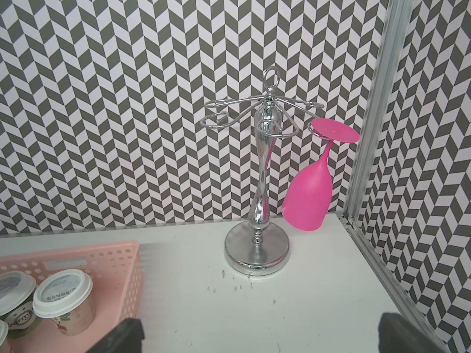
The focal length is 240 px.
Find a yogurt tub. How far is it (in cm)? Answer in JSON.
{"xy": [61, 296], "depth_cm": 35.3}
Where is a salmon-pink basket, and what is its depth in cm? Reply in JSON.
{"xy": [46, 351], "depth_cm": 36.1}
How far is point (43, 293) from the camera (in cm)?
35.4
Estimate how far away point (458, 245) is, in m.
0.402
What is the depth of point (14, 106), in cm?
46.8
